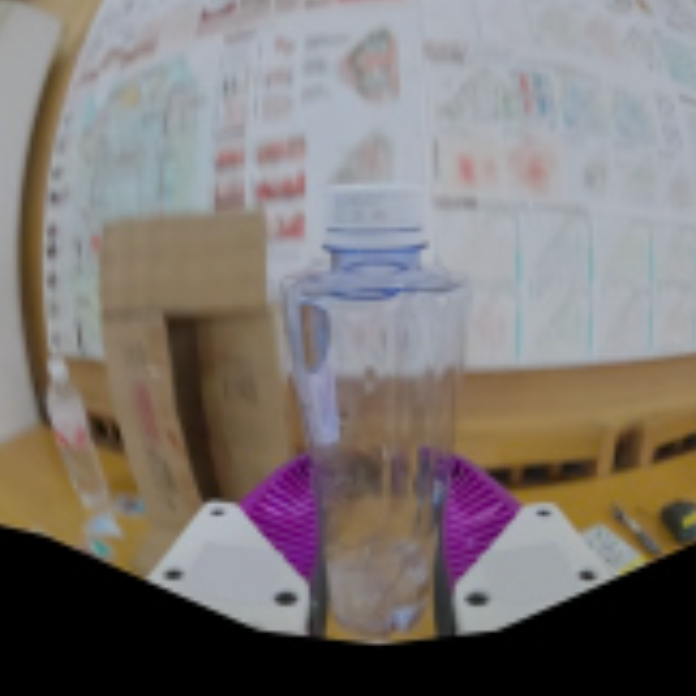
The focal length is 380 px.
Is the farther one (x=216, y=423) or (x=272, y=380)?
(x=216, y=423)

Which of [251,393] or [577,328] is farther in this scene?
[577,328]

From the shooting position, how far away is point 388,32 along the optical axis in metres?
0.437

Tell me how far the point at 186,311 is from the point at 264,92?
0.385 m

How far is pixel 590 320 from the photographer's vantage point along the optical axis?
1.586 ft

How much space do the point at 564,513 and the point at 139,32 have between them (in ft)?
4.005

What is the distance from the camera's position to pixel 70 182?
1.937ft

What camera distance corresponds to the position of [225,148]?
1.708ft

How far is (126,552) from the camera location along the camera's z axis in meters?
0.372

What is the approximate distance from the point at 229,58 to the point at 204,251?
16.47 inches

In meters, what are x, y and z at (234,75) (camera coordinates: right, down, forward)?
(-0.207, -0.452, 0.491)

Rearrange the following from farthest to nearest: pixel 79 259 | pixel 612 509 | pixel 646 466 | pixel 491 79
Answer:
pixel 79 259 > pixel 646 466 > pixel 491 79 > pixel 612 509

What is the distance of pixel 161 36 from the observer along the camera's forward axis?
0.494m

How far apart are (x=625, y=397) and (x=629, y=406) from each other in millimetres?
22

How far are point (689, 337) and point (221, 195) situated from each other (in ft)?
2.760

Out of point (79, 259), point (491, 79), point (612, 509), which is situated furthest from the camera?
point (79, 259)

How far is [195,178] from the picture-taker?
1.771 ft

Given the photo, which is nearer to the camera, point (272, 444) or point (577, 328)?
point (272, 444)

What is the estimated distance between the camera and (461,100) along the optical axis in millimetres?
447

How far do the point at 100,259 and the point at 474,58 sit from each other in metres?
0.599

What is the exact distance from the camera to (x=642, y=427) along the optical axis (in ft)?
1.599

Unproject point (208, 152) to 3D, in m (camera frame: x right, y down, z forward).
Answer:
(-0.238, -0.312, 0.527)

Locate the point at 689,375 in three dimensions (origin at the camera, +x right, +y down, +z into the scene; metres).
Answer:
(0.627, 0.079, 0.475)
